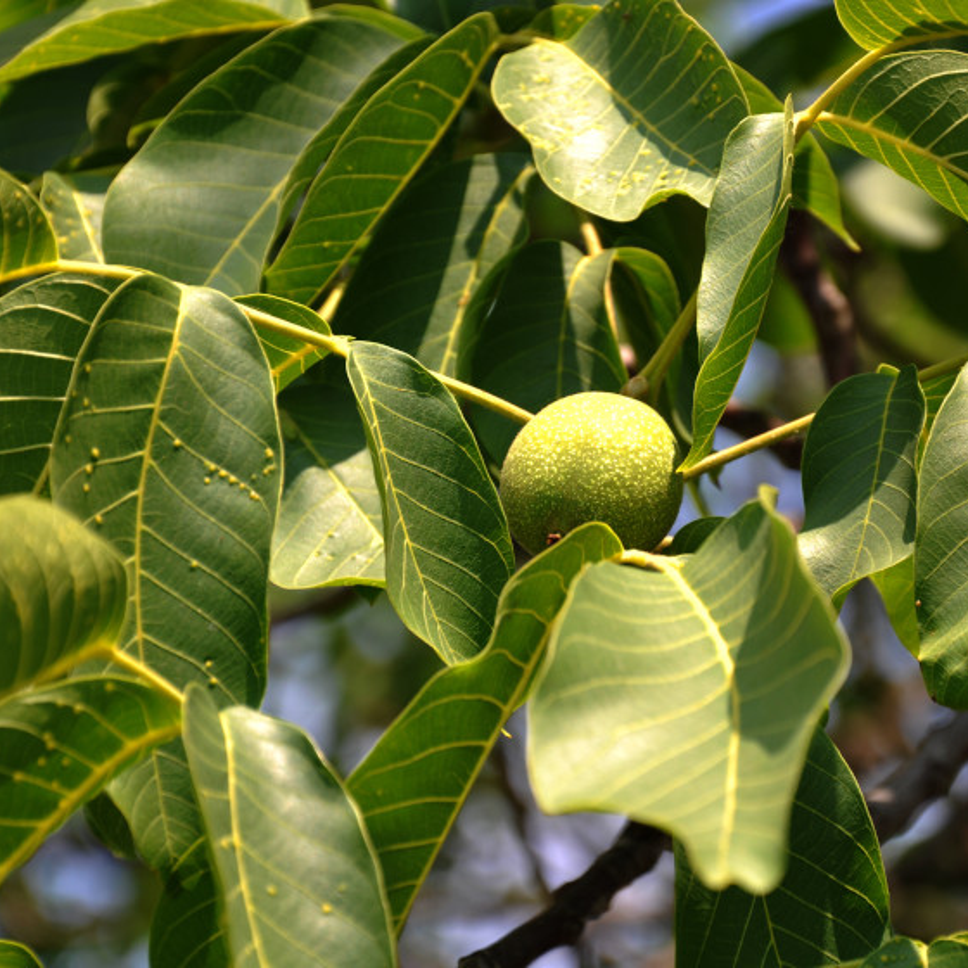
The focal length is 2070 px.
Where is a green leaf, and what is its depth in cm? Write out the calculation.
Pixel: (178, 476)
Opposite edges: (147, 275), (210, 683)
Size in the image = sqrt((210 - 147)**2 + (683 - 275)**2) = 413 px
Real size ~ 8.9 cm
Depth = focal length * real size / size in the image = 2070 * 8.9 / 413 = 44.6 cm
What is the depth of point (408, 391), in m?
0.484
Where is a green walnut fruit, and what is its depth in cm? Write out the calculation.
Pixel: (592, 472)
Opposite edges: (502, 484), (676, 460)
Size in the image = sqrt((676 - 502)**2 + (484 - 460)**2) = 176 px
Real size ~ 4.2 cm
Depth = focal length * real size / size in the image = 2070 * 4.2 / 176 = 49.4 cm
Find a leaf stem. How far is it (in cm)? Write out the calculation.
Pixel: (749, 446)
Opposite edges: (683, 474), (813, 417)
Size in the image = sqrt((813 - 683)**2 + (474 - 417)**2) = 142 px
Real size ~ 3.4 cm
Depth = focal length * real size / size in the image = 2070 * 3.4 / 142 = 49.6 cm
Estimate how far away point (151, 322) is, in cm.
46.4
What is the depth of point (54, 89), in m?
0.657
